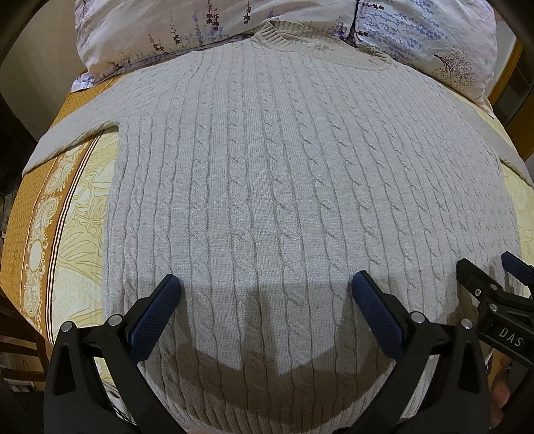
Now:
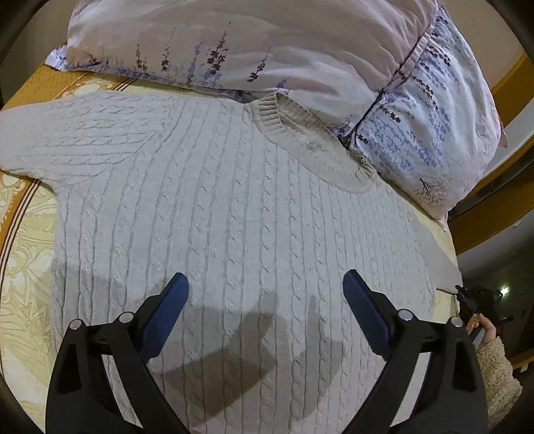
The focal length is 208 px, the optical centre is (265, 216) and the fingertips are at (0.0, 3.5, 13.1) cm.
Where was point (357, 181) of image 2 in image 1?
[373, 64]
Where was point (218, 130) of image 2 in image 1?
[235, 56]
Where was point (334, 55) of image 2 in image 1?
out of view
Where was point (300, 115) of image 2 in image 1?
[297, 29]
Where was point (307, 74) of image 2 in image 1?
[285, 0]
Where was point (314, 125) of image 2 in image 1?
[314, 34]
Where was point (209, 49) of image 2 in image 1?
[203, 14]
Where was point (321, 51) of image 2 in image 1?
out of view
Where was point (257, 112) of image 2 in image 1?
[262, 38]
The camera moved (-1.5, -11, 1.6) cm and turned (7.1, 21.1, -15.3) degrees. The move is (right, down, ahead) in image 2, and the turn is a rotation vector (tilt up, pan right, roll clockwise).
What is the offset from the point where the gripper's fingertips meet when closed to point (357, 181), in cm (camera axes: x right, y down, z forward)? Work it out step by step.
Same point in image 1: (373, 64)
Lens distortion: too large to triangulate
Estimated depth ≈ 29.1 cm
Right of the camera ≈ 14.2 cm
Down from the camera ≈ -5.3 cm
From the fingertips = (right, down, depth) - fingertips = (14.2, -5.3, 29.1) - (0.0, 3.5, 13.1) = (14.2, -8.8, 16.0) cm
Between the fingers? no
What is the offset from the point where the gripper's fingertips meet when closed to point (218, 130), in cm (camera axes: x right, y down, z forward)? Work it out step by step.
Same point in image 1: (235, 56)
Lens distortion: too large to triangulate
Estimated depth ≈ 21.1 cm
Right of the camera ≈ -5.2 cm
Down from the camera ≈ -9.5 cm
From the fingertips = (right, down, depth) - fingertips = (-5.2, -9.5, 21.1) - (0.0, 3.5, 13.1) = (-5.2, -13.0, 8.0) cm
Between the fingers? no
